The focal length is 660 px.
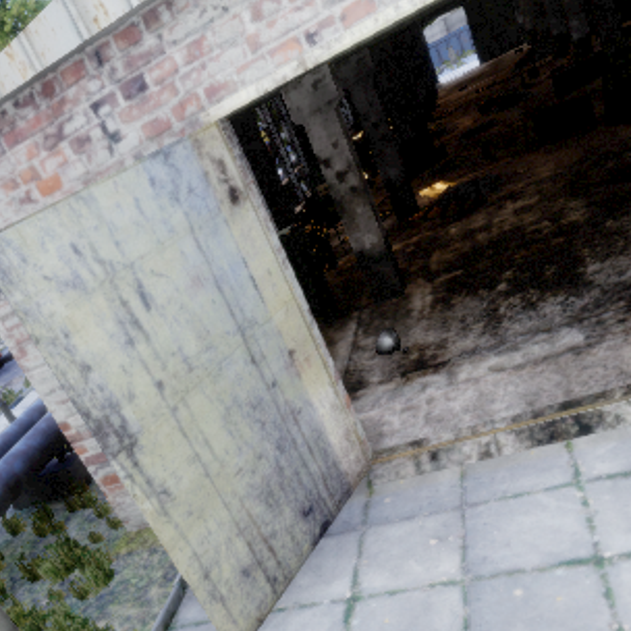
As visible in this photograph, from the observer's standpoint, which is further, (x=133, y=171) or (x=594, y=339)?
(x=594, y=339)

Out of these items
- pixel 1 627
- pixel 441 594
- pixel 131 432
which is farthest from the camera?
pixel 1 627

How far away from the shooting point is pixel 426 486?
6.77 metres

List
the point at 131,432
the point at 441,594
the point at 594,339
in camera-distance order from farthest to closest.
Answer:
the point at 594,339, the point at 441,594, the point at 131,432

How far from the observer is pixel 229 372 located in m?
5.80

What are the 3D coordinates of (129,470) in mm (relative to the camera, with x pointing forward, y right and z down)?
(4738, -1396, 1162)

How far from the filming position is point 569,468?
620 cm

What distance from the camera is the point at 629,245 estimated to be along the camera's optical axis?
1023 cm

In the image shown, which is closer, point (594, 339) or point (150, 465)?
point (150, 465)

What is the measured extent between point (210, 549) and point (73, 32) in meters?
4.55

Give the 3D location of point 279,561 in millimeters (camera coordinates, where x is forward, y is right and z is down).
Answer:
(5847, -333, 2284)

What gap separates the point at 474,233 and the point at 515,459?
8.13 meters

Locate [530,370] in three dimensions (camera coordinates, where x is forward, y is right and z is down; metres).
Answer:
(8.00, 2.43, 0.70)

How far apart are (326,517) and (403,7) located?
175 inches

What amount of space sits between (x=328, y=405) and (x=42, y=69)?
4086 millimetres

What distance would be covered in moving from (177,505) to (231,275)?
7.01 ft

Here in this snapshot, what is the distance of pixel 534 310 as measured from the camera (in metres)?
9.52

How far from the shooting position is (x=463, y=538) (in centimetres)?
580

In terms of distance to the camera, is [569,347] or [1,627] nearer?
[1,627]

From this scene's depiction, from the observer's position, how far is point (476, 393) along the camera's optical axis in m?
7.99

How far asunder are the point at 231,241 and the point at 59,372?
222 centimetres

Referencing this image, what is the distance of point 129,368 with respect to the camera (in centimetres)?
494

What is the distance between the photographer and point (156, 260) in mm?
5388
